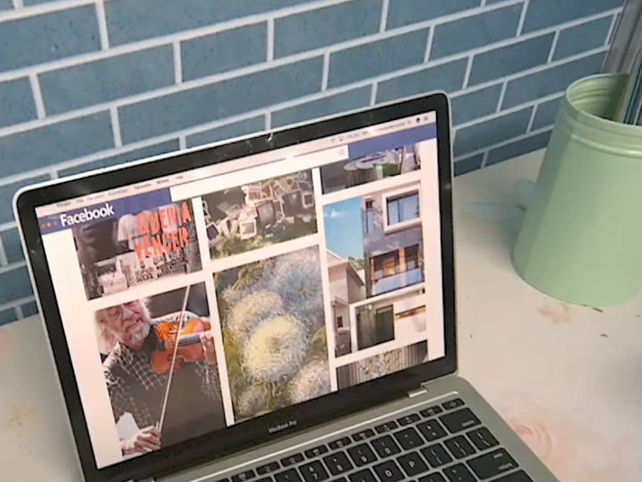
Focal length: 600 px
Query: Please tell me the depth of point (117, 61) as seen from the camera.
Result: 48.3 cm
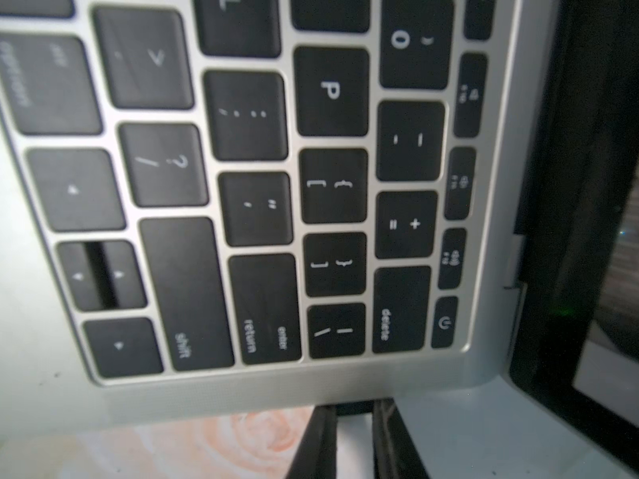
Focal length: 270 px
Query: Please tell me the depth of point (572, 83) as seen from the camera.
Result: 6.0 cm
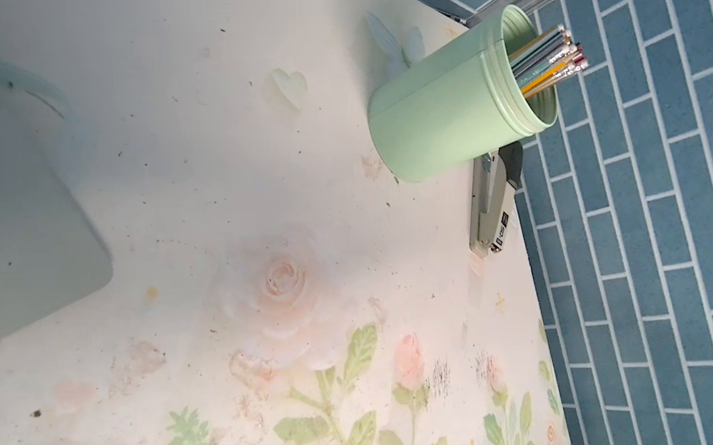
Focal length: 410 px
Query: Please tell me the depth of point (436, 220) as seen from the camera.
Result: 46.0 cm
